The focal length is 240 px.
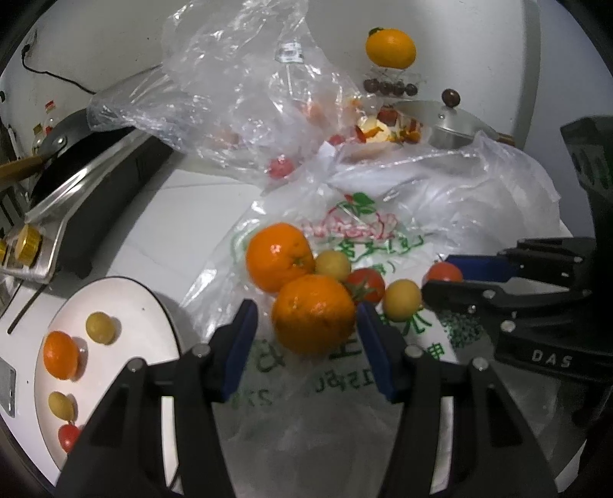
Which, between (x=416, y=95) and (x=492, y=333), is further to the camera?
(x=416, y=95)

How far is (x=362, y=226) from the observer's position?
0.592 feet

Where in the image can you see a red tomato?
(69,437)

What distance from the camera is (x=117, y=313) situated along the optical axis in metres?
0.137

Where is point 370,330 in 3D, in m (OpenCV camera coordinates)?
(0.028, 0.036, 0.094)

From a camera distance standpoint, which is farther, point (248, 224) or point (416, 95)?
point (416, 95)

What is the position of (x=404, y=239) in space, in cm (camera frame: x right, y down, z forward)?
(8.3, -0.7, 18.5)

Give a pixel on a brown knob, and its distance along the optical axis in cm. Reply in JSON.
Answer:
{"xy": [450, 97], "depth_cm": 23.0}

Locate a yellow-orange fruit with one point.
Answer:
[390, 47]

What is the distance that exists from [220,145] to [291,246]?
19.6 cm

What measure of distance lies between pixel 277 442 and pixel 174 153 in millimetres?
468

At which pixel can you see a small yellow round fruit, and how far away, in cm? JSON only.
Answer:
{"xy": [333, 265], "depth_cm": 14.8}

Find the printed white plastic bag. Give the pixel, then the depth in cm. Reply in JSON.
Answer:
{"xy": [383, 237], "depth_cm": 17.9}

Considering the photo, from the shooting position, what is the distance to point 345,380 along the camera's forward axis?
0.118 metres

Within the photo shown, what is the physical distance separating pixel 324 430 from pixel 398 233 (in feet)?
0.484

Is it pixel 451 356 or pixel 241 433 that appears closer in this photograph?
pixel 241 433

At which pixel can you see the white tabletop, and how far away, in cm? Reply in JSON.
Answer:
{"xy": [180, 215], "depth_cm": 23.7}

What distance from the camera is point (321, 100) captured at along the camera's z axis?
230 mm

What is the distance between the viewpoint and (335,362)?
0.126 meters

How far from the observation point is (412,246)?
0.182 m

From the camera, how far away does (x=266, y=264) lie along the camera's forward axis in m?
0.133

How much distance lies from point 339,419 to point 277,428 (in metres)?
0.034

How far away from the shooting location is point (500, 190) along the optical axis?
5.10 inches
